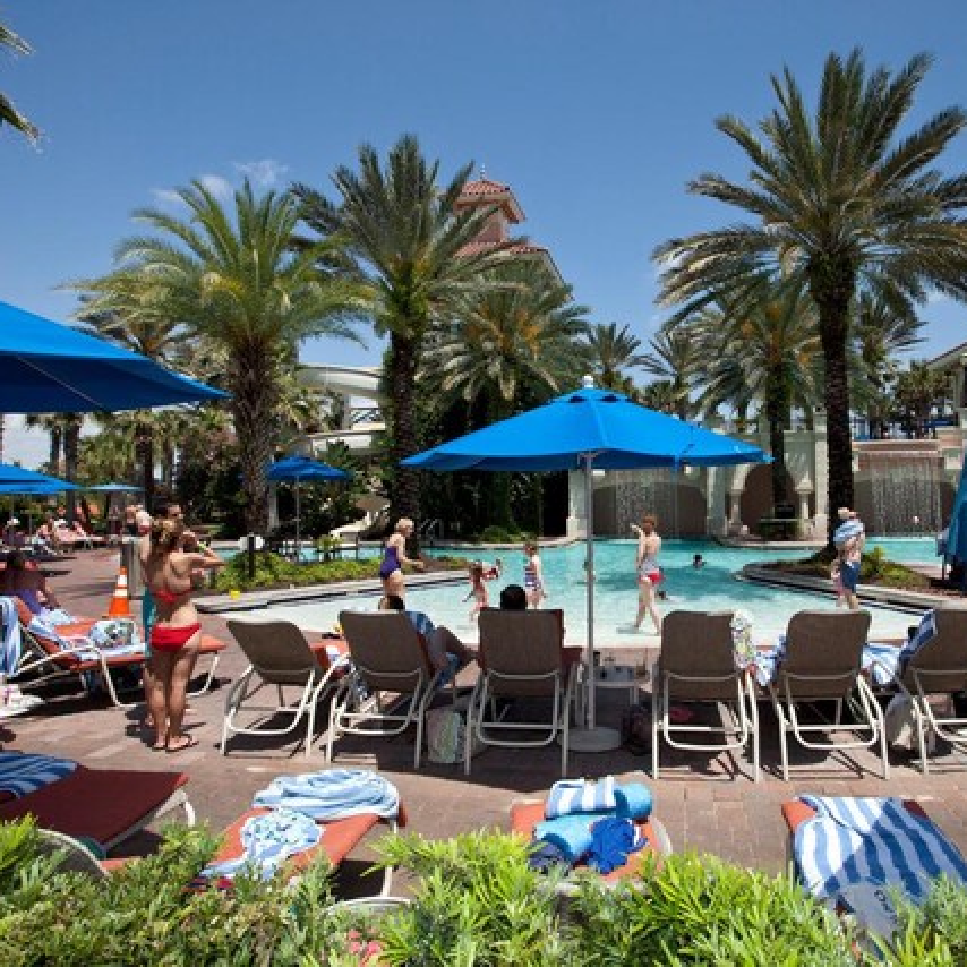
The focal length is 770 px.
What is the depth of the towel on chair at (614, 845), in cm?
288.1
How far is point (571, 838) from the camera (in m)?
2.887
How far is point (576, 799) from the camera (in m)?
3.213
